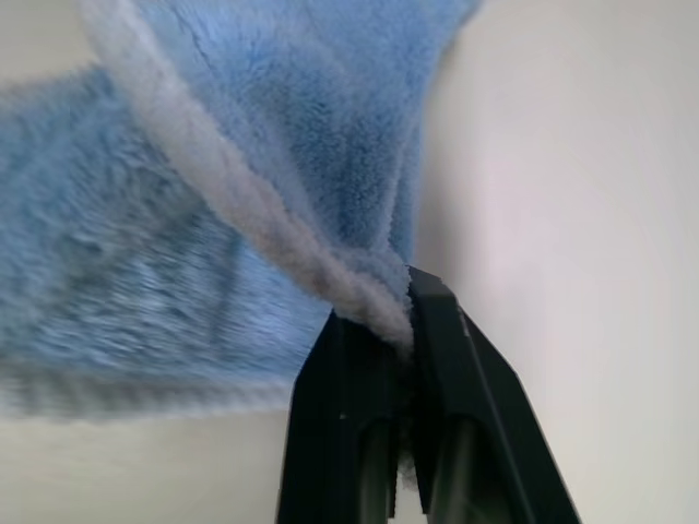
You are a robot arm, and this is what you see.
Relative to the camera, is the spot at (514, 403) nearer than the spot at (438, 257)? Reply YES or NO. YES
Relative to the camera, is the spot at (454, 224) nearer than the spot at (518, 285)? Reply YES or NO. YES
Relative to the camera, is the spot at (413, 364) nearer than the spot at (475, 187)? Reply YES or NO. YES
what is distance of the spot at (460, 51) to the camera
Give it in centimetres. Around 13.4 cm
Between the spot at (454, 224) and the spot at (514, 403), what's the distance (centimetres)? Around 9.0 cm
